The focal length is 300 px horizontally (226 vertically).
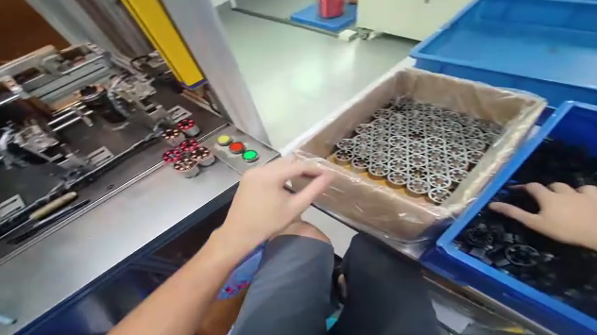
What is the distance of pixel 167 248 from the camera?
29.00 inches

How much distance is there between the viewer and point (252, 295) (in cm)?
44.4

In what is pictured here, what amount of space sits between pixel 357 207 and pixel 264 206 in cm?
18.9

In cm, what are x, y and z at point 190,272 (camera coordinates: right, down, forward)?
(-11.9, 15.1, 30.7)

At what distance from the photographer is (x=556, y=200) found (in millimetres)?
445

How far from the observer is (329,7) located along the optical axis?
2188 millimetres

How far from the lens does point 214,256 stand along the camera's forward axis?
1.005 feet

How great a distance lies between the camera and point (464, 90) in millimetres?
562

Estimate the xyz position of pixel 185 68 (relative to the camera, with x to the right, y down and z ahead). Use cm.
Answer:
(-17.1, -19.5, 43.0)

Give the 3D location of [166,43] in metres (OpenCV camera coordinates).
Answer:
(-0.178, -0.220, 0.386)

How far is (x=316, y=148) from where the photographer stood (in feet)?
1.734

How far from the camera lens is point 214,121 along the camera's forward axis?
575mm

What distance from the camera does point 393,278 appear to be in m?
0.571
